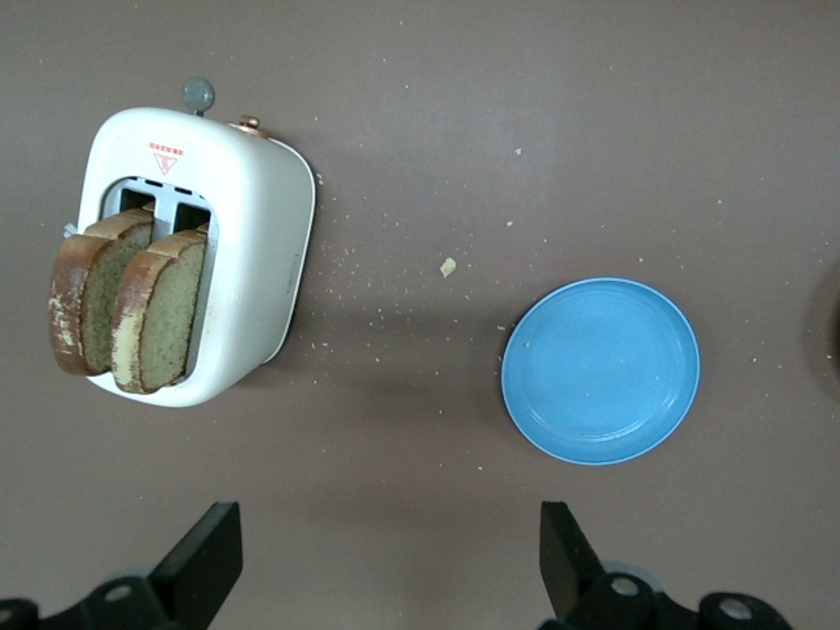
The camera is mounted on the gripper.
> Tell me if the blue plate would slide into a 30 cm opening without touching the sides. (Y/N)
Y.
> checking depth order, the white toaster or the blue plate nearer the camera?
white toaster
